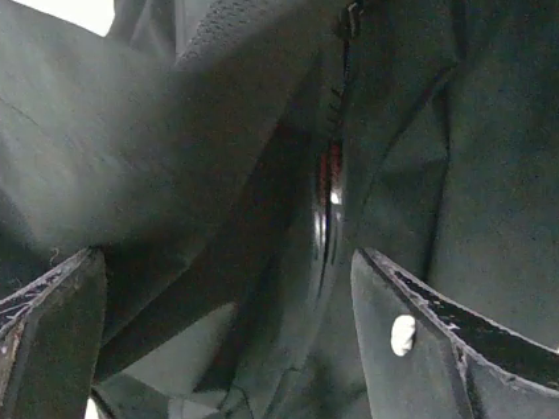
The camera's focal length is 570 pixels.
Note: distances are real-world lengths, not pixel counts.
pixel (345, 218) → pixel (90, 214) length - 11 cm
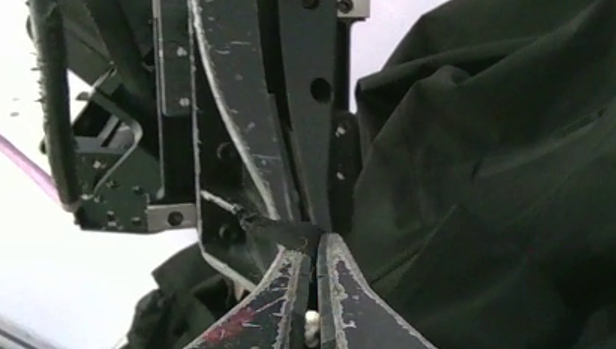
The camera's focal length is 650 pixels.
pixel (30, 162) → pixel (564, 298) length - 27 cm
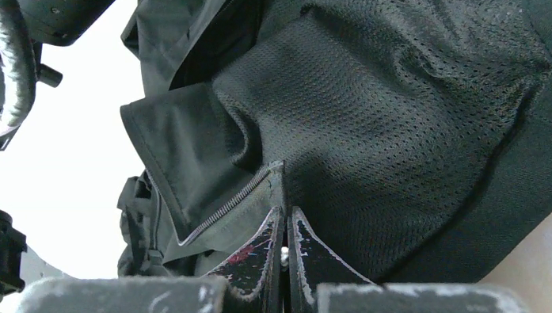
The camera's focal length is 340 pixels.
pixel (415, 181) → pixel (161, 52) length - 36 cm
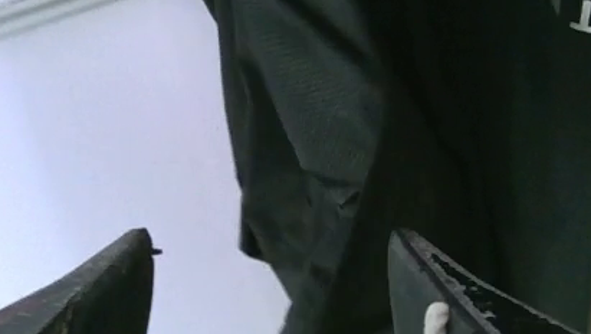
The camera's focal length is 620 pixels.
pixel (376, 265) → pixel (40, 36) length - 69 cm
